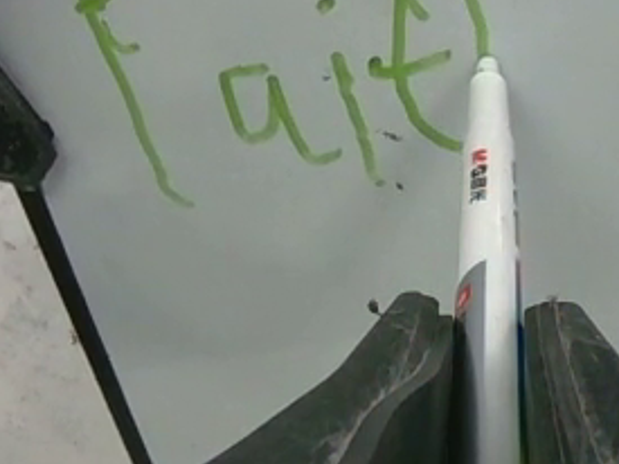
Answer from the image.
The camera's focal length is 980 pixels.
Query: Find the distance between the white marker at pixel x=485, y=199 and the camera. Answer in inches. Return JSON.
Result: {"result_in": 6.8}
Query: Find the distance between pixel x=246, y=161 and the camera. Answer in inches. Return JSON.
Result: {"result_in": 9.0}
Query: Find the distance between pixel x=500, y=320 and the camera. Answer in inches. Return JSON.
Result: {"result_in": 5.6}
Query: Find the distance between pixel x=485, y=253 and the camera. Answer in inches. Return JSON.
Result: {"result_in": 6.3}
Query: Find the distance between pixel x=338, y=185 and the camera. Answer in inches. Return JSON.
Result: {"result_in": 9.0}
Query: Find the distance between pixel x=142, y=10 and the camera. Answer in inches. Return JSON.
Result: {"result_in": 8.3}
